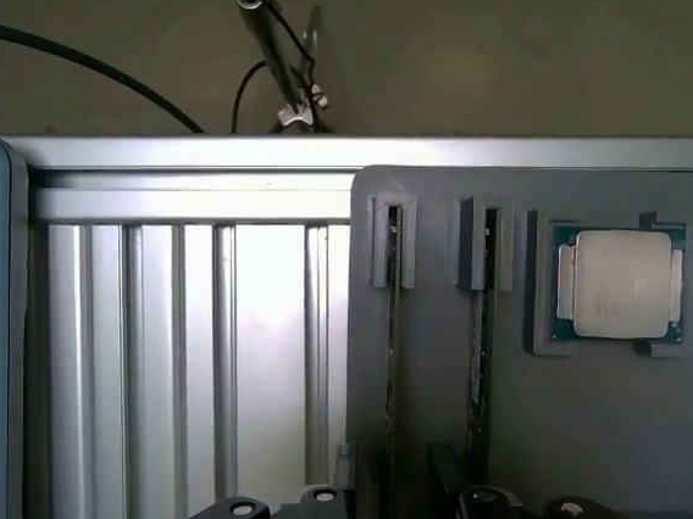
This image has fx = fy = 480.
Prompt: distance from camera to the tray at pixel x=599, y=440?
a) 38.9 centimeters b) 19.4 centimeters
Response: b

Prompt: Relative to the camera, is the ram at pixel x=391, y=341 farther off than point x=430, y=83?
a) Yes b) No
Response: b

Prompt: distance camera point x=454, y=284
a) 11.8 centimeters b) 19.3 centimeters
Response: b

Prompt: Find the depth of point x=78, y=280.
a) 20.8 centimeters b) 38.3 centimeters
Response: a

